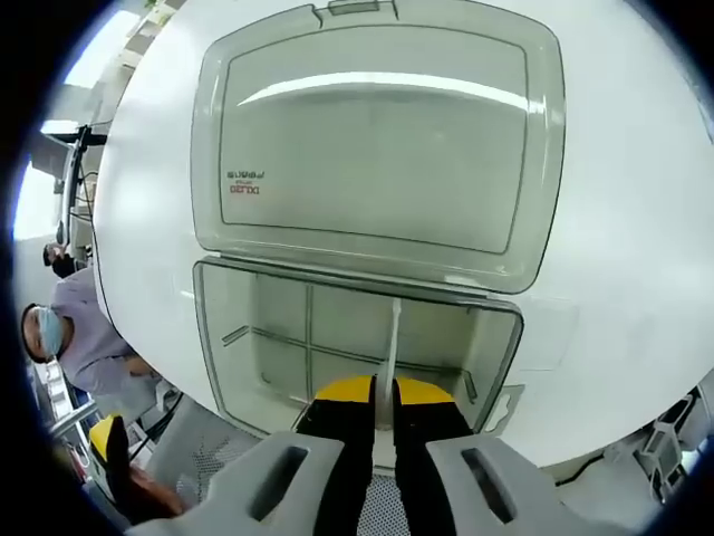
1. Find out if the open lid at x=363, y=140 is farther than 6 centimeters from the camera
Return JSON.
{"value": true}
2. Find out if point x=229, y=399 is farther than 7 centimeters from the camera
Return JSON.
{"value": true}
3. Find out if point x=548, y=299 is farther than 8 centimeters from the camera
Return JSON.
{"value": true}
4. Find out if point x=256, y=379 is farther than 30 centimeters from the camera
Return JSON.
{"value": false}
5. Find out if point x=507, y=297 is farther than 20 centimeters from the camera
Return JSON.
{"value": false}
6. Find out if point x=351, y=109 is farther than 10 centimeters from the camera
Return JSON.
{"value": false}
